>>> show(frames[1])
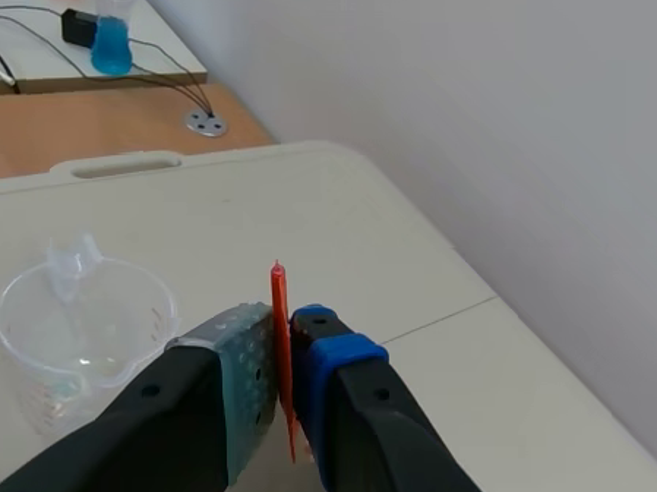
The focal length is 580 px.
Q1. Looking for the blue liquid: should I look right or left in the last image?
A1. left

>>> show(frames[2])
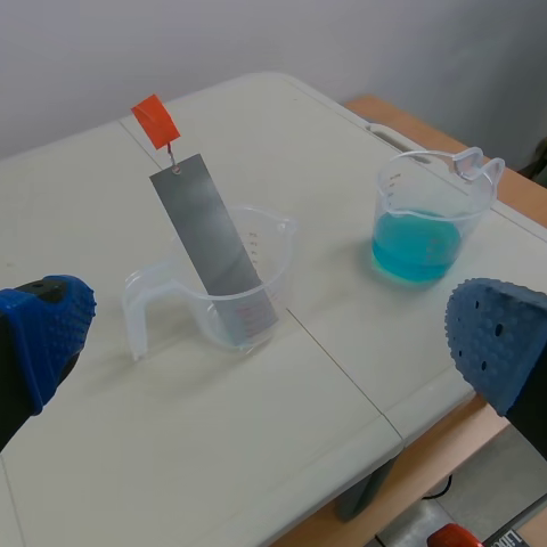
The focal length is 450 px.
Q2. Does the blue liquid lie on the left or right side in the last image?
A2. right

